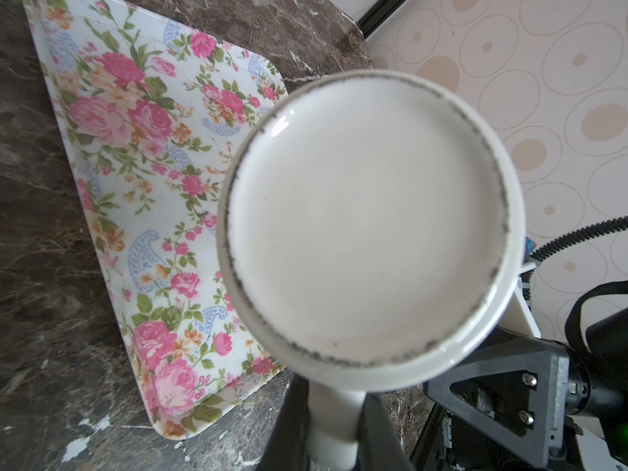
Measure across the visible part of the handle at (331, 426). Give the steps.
Real span ≈ 1.2 cm
Edges: (310, 423), (356, 430)
Span in pixels = √((356 - 310)² + (430 - 423)²) = 47 px
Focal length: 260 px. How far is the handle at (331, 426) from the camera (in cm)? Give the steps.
Distance from the camera = focal length · real span / span in pixels = 260 · 1.2 / 47 = 6.6 cm
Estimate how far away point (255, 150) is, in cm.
6.5
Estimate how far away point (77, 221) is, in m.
0.162
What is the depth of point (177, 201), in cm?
20.5
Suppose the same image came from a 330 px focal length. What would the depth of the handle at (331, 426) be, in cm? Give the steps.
Distance from the camera = focal length · real span / span in pixels = 330 · 1.2 / 47 = 8.4 cm
